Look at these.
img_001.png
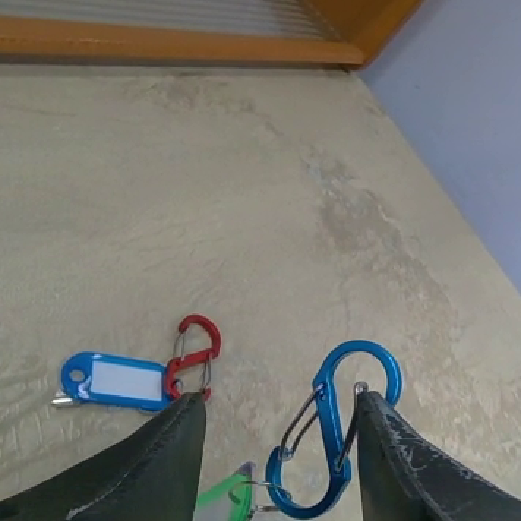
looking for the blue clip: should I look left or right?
left
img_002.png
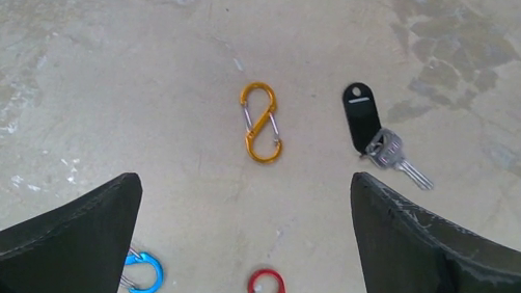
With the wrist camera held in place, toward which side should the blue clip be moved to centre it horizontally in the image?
right
